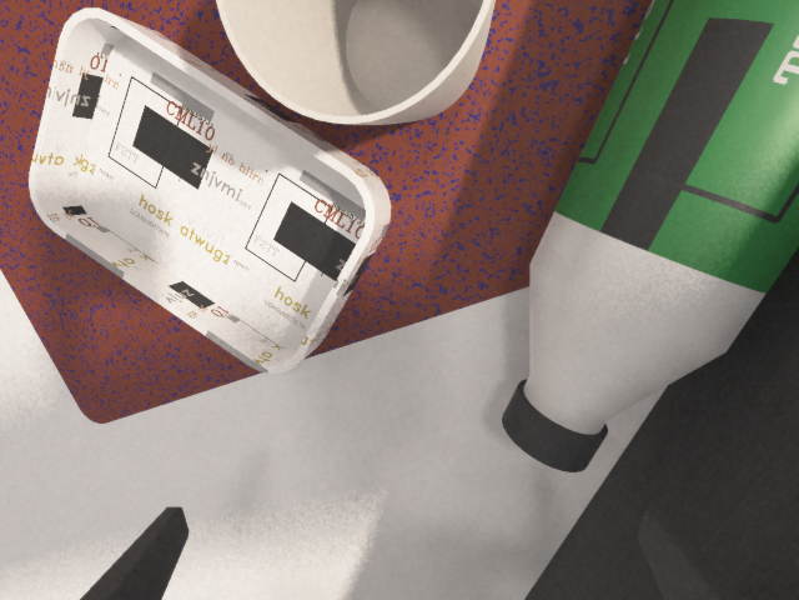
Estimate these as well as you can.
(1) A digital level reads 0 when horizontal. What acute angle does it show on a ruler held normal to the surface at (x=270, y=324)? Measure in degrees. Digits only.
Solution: 90
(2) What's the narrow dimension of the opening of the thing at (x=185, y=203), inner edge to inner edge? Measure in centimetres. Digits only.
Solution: 8.2
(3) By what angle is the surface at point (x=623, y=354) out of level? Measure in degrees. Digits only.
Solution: 24
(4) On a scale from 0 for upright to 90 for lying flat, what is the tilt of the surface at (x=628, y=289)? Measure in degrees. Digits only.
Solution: 73
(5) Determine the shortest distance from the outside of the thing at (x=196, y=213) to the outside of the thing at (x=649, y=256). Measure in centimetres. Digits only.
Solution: 5.2
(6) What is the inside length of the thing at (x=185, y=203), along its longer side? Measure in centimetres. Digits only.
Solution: 12.7
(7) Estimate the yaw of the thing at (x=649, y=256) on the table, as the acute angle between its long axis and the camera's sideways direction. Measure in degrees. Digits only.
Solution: 70
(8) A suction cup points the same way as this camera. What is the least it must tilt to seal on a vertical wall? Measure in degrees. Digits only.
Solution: 69
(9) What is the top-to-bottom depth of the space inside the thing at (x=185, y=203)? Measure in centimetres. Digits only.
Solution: 1.8
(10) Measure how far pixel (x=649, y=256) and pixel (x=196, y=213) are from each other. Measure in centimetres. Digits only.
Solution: 16.6
